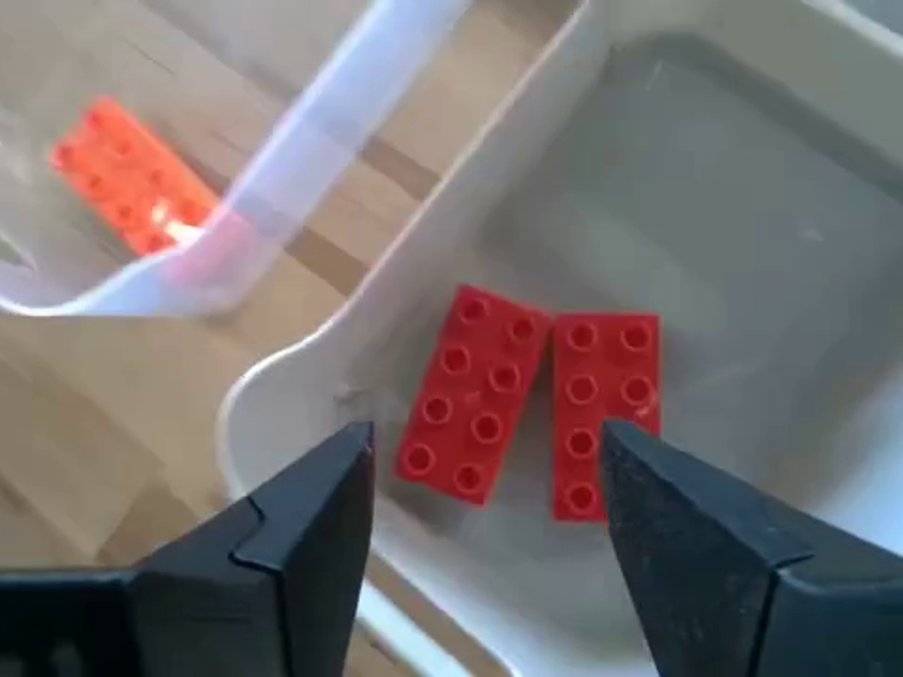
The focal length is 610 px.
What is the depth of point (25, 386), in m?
0.235
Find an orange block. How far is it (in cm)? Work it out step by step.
Position in the image: (119, 166)
Opposite edges: (98, 212), (165, 146)
Apparent size = sqrt((165 - 98)**2 + (212 - 146)**2) = 94 px
Actual size ~ 3.3 cm
Distance = focal length * actual size / apparent size = 610 * 3.3 / 94 = 21.4 cm
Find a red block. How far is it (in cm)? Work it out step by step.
Position in the image: (488, 354)
Opposite edges: (438, 489), (507, 300)
Apparent size = sqrt((507 - 438)**2 + (489 - 300)**2) = 201 px
Actual size ~ 6.2 cm
Distance = focal length * actual size / apparent size = 610 * 6.2 / 201 = 18.8 cm
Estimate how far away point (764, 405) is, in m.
0.198
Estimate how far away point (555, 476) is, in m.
0.184
